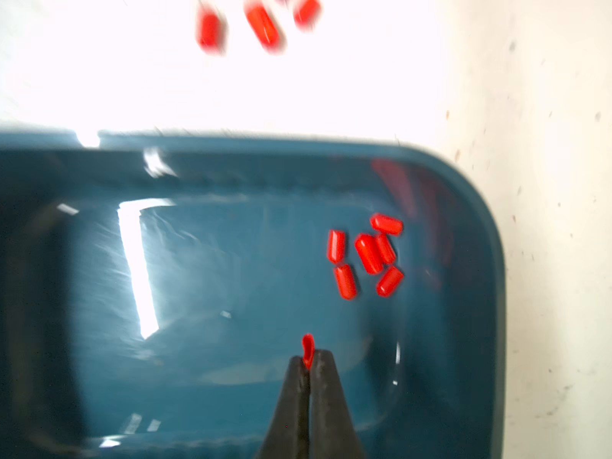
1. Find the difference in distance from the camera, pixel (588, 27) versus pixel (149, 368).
The gap is 0.033 m.
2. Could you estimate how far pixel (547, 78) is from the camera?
Roughly 0.184 m.
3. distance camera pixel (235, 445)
Around 0.160 m.
